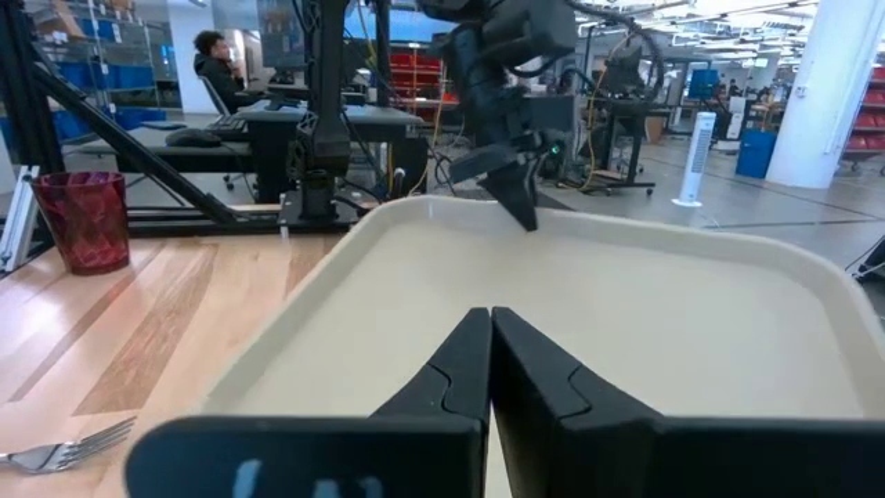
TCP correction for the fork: Left by 28.0 cm, down by 17.8 cm.
